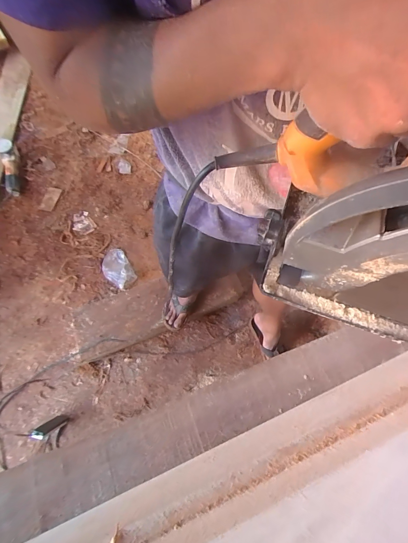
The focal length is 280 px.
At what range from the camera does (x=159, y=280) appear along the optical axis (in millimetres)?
1212

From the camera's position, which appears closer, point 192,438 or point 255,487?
point 255,487

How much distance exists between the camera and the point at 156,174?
1526 millimetres

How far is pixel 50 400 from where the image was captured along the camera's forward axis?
112.6 cm

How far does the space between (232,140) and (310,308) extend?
182 mm

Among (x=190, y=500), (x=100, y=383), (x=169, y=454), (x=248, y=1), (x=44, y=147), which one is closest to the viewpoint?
(x=248, y=1)

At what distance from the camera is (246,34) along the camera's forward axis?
6.42 inches

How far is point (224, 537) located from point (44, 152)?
1.948m

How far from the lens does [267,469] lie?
21.6cm

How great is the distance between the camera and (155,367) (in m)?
1.160

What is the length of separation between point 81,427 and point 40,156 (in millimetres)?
1464

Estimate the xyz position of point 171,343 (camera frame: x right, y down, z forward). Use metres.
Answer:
(-0.141, 0.308, 1.196)

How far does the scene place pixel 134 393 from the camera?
112.5cm

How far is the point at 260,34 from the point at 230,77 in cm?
2.9

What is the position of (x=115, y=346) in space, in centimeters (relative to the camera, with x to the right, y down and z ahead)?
(-35.6, 30.2, 112.0)

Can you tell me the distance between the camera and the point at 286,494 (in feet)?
0.582

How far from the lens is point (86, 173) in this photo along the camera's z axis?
5.070 ft

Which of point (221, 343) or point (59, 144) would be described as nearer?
point (221, 343)

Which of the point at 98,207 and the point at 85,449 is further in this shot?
the point at 98,207

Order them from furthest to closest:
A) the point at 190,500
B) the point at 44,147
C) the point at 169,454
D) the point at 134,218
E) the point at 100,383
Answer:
the point at 44,147
the point at 134,218
the point at 100,383
the point at 169,454
the point at 190,500

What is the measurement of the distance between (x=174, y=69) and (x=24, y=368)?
1362mm

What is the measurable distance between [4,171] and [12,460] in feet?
4.622

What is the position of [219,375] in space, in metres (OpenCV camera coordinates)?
(0.062, 0.426, 1.146)
